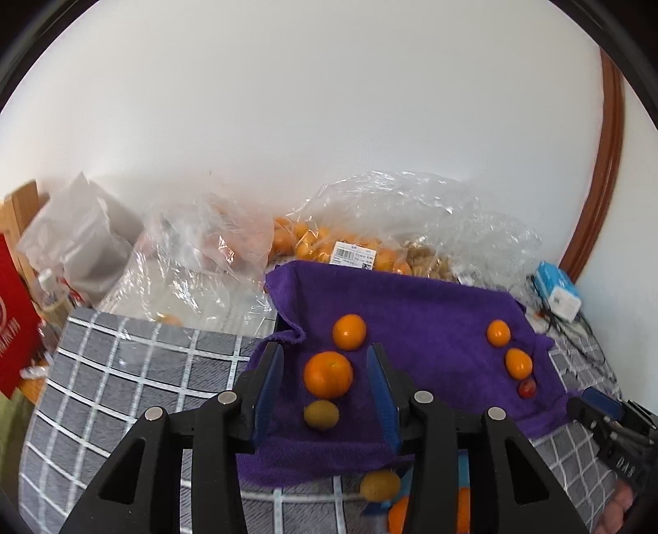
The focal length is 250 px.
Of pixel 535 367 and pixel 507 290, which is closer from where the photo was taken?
pixel 535 367

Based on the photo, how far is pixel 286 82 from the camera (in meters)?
0.285

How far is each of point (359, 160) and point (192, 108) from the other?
0.958ft

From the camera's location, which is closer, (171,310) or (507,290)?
(171,310)

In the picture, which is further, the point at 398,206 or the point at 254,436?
the point at 398,206

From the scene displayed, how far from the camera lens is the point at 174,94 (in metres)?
0.271

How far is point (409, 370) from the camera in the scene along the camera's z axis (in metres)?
0.225

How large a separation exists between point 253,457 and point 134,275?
0.214 metres

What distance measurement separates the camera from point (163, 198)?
379 mm

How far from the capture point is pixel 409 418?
70 millimetres

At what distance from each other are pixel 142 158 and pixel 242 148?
204 mm

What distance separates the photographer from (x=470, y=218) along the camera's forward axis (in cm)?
36.4

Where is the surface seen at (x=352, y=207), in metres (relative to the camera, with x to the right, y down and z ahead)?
(0.039, -0.112, 0.353)

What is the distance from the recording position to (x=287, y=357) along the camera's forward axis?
0.196 metres

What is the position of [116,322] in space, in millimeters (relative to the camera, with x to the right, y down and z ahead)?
(-213, 38, 191)

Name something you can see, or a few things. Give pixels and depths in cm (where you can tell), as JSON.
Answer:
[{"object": "small red fruit", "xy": [527, 387], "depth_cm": 19.6}, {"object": "red packet", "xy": [17, 321]}, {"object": "purple towel", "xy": [411, 312], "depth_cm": 29.6}, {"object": "yellow-green fruit", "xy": [321, 415], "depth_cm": 16.1}]

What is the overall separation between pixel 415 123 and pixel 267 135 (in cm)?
23.5

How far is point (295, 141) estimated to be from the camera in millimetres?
344
